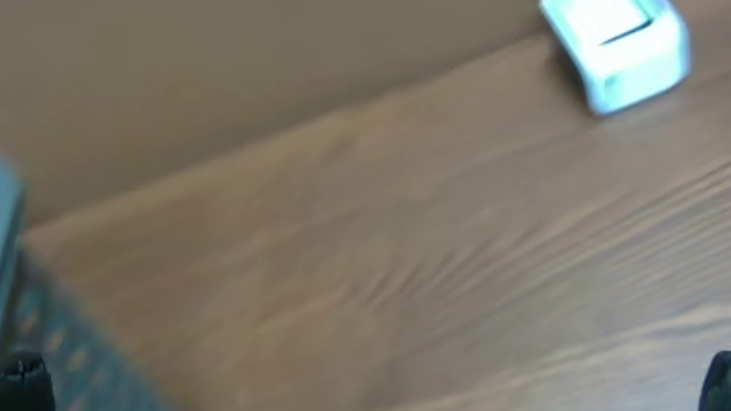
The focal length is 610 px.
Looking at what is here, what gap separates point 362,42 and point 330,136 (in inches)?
4.46

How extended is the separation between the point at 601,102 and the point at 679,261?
0.175 metres

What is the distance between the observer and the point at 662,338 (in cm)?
43.0

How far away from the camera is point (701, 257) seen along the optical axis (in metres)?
0.457

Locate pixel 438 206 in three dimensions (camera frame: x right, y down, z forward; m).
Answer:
(0.068, 0.000, 0.578)

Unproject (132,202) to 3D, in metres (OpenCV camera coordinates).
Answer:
(-0.283, -0.004, 0.745)

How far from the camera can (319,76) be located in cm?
71.6

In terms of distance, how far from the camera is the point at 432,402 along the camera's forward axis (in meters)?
0.458

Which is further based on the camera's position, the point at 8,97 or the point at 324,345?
the point at 8,97

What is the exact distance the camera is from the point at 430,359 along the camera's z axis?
0.480m

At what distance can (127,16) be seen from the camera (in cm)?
64.2

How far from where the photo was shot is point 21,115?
728mm

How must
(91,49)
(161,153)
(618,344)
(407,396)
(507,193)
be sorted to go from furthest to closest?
(161,153)
(91,49)
(507,193)
(407,396)
(618,344)

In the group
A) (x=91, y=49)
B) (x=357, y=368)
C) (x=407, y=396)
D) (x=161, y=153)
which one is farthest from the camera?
(x=161, y=153)

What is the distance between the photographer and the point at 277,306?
0.565 m

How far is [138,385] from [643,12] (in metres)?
0.520

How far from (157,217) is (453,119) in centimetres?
35.5

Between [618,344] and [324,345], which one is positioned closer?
[618,344]

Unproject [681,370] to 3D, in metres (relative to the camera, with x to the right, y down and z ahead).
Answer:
(0.211, 0.110, 0.412)

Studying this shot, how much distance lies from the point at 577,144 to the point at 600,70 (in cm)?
7.0

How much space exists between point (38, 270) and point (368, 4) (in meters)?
0.447

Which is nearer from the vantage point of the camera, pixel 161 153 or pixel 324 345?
pixel 324 345

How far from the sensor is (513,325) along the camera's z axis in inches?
18.67
